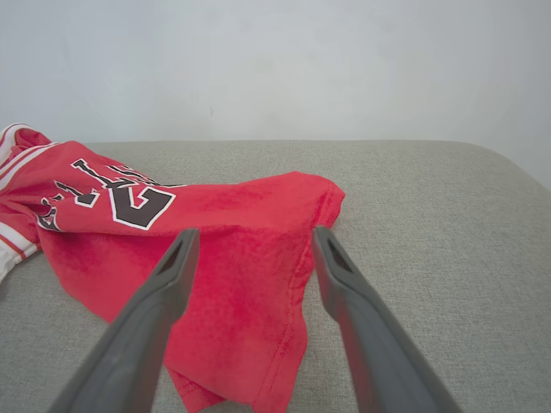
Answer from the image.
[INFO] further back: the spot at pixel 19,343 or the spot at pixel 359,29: spot at pixel 359,29
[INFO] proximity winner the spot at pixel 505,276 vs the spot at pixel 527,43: spot at pixel 505,276
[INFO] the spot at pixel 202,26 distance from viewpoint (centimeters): 53
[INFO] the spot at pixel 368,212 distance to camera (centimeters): 30
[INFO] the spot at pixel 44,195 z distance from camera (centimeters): 27
